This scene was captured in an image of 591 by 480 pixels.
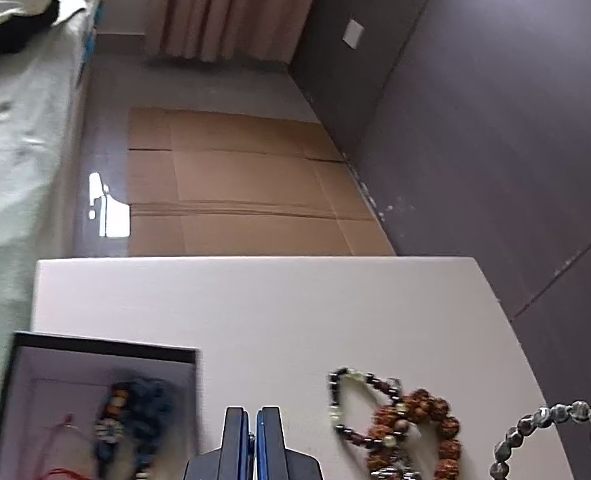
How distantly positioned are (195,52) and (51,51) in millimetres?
1034

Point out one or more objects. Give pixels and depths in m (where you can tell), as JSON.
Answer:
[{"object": "brown bead bracelet", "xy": [422, 436]}, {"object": "blue braided bracelet", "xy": [130, 417]}, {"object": "black box", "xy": [103, 344], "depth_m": 0.194}, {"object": "ring", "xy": [551, 463]}, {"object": "white table", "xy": [279, 308], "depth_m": 0.318}]

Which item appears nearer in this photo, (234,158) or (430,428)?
(430,428)

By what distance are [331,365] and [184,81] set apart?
1405 mm

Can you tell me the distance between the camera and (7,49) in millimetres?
490

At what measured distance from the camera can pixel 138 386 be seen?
0.705 ft

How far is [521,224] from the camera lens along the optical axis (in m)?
0.752

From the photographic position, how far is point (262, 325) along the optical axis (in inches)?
11.87

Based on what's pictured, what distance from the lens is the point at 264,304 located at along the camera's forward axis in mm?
316

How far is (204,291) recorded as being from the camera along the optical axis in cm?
30.6

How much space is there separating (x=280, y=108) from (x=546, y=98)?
99.5 cm

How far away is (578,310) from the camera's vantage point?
618 mm

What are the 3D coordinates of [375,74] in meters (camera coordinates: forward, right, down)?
(1.195, 0.251, -0.512)

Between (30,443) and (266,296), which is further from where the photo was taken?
(266,296)

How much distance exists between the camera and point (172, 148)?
1.142m

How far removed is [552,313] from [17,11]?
3.388ft

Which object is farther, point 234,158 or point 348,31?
point 348,31

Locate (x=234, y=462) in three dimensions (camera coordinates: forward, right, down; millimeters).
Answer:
(81, -13, 48)
